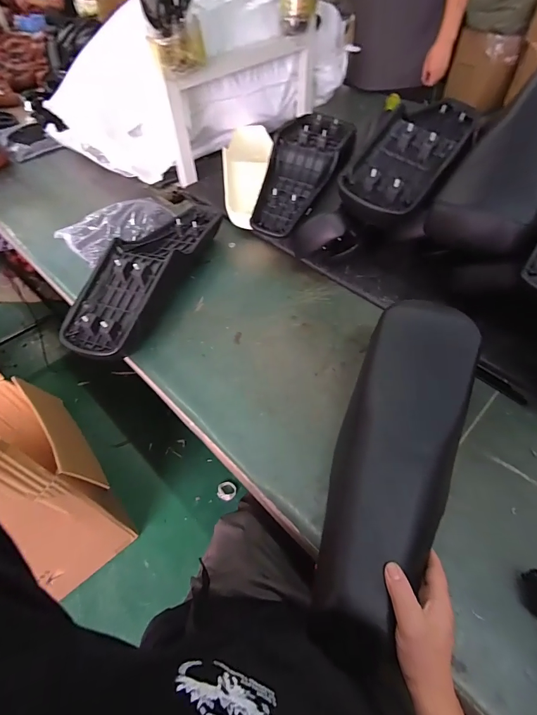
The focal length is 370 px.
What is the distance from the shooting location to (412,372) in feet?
1.814

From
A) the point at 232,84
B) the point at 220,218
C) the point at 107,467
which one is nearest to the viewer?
the point at 220,218

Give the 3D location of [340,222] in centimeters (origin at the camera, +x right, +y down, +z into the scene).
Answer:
(15.0, -28.1, 76.6)

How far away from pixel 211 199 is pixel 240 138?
0.280m

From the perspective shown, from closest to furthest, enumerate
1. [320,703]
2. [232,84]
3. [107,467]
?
[320,703] → [232,84] → [107,467]

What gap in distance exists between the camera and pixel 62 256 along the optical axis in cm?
102.9

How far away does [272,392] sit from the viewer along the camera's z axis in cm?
70.2

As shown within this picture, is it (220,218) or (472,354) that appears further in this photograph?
(220,218)

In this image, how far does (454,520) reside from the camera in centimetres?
52.8

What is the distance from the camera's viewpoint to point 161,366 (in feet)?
2.489

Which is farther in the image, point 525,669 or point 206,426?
point 206,426

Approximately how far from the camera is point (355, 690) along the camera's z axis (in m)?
0.398

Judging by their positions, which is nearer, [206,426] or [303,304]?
[206,426]

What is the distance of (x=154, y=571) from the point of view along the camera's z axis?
1184mm

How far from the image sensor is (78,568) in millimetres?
1088

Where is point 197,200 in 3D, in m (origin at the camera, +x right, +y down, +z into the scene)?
(-0.223, -0.496, 1.161)

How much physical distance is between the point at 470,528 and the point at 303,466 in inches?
9.92

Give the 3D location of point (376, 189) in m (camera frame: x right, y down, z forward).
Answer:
(0.217, -0.338, 0.740)

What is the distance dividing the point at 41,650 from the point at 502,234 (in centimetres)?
72.7

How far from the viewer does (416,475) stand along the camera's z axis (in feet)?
1.633

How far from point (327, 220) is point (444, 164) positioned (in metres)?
0.248

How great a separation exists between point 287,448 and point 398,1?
1.782 meters

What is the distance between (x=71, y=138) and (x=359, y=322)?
1074mm
